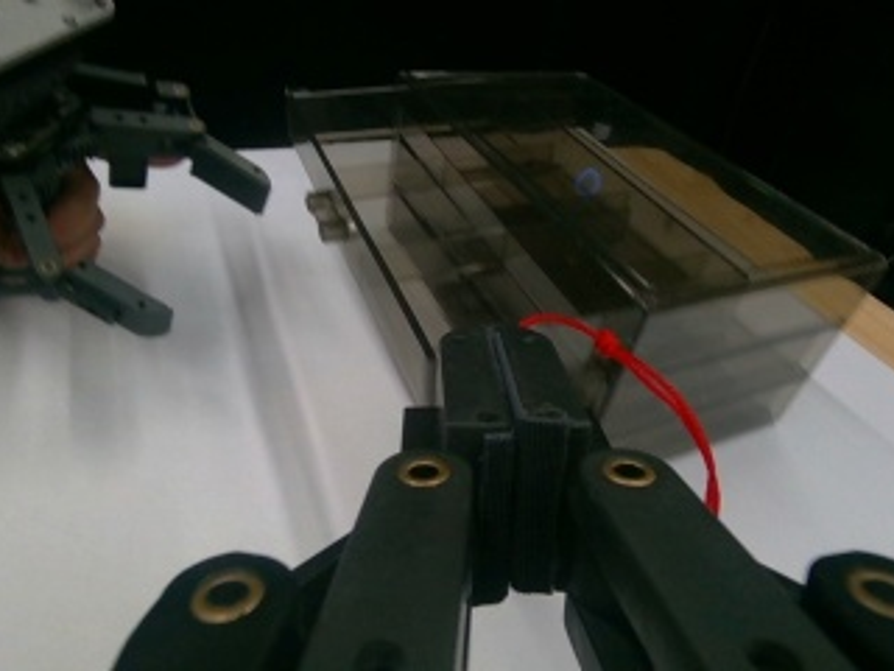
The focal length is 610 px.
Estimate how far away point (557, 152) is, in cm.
40.5
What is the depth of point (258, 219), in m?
0.413
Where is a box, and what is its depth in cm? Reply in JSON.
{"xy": [512, 199], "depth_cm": 26.8}
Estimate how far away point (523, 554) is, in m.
0.078
